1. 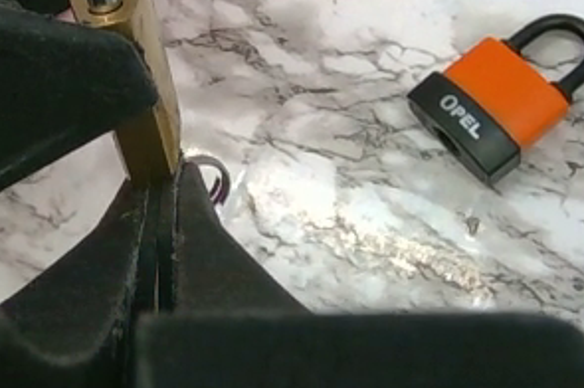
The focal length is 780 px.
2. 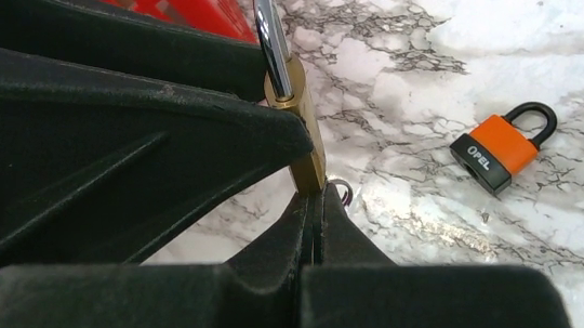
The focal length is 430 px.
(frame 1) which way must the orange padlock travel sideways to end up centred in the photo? Left
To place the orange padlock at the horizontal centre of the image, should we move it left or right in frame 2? Left
